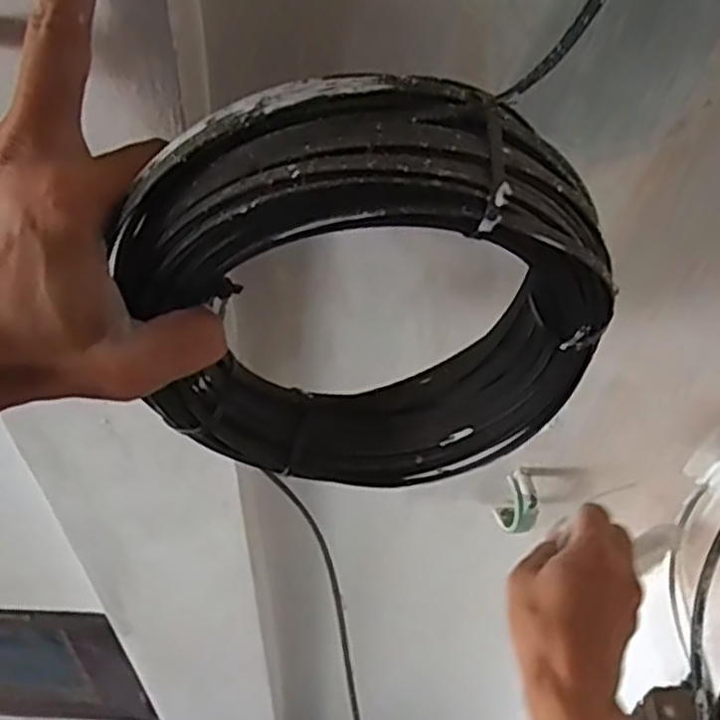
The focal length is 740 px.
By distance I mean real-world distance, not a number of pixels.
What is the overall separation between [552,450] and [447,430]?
22.1cm

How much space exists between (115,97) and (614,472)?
0.435 meters

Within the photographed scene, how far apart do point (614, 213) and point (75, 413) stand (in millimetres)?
340

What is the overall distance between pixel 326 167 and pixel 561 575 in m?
0.285

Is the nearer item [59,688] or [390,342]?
[390,342]

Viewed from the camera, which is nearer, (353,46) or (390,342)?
(353,46)

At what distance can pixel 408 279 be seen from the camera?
0.432 meters

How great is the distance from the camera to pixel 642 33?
1.049ft

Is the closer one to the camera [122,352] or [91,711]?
[122,352]

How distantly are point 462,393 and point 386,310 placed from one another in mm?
108

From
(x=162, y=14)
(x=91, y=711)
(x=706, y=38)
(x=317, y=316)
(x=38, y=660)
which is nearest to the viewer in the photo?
(x=162, y=14)

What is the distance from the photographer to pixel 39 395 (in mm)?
260

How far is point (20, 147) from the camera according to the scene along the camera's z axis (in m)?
0.238

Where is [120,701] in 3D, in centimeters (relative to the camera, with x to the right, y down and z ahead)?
(-34.1, 48.7, 105.6)

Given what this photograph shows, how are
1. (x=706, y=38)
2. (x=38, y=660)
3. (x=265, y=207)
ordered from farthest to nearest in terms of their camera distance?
(x=38, y=660), (x=706, y=38), (x=265, y=207)

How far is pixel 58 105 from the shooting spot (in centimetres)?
24.5

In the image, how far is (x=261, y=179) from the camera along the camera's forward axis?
232mm

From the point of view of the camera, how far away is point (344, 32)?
322 mm

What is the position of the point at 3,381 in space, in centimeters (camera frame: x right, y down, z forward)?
(-12.2, 0.7, 25.3)

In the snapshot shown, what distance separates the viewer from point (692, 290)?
429 millimetres

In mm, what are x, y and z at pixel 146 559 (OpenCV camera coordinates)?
(-174, 163, 605)

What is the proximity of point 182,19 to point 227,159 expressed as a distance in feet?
0.284

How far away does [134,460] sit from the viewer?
50.1 centimetres
